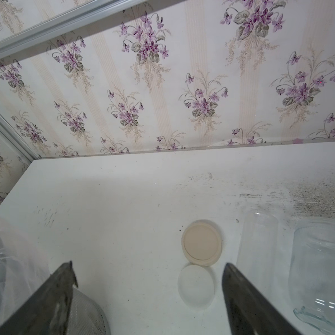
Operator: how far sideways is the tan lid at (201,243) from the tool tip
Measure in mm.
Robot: 114 mm to the right.
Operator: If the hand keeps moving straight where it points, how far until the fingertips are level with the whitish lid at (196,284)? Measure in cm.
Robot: 16.4 cm.
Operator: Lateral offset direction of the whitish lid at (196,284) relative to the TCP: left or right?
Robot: Right.
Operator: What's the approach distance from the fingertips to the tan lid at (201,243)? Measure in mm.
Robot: 224 mm.
